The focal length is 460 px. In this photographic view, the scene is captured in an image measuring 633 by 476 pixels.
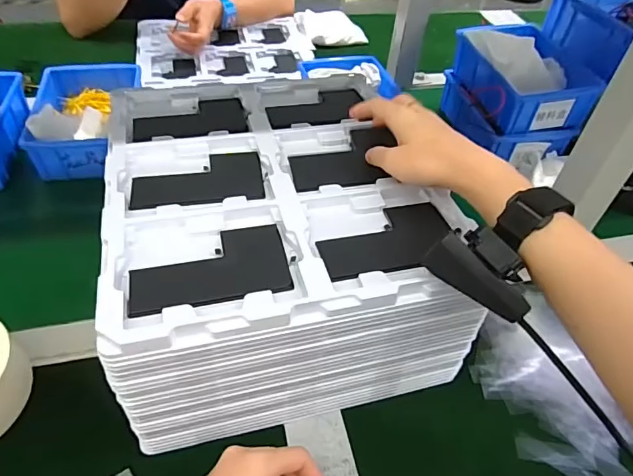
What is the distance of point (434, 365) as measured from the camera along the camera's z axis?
40.0 cm

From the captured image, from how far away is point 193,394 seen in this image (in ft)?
1.046

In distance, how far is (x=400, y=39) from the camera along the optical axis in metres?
0.764

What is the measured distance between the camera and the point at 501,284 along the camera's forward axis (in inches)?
11.27

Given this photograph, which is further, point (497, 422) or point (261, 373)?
point (497, 422)

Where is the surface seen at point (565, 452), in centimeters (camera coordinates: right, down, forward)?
(21.1, 18.2, 39.1)

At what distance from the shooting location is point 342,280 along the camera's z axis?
1.049 feet

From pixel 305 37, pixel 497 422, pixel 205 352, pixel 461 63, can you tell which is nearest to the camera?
pixel 205 352

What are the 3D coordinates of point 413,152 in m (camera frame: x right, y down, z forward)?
(0.073, -0.065, 0.347)

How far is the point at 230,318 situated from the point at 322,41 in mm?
735

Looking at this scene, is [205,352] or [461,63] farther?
[461,63]

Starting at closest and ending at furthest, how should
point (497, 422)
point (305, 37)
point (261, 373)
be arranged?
point (261, 373), point (497, 422), point (305, 37)

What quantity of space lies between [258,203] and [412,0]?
53.0cm

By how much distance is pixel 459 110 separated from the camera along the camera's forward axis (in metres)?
0.714

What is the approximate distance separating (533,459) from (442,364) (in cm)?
10.3

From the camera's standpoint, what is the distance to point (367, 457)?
1.228 feet

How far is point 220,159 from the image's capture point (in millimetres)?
411

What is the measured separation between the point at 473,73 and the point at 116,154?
1.681ft

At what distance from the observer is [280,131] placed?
0.440 meters

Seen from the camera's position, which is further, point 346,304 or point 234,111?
point 234,111

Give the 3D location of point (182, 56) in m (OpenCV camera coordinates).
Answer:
(-0.239, -0.324, 0.825)

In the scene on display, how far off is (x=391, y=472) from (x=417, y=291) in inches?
6.21

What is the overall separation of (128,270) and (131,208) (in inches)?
2.56
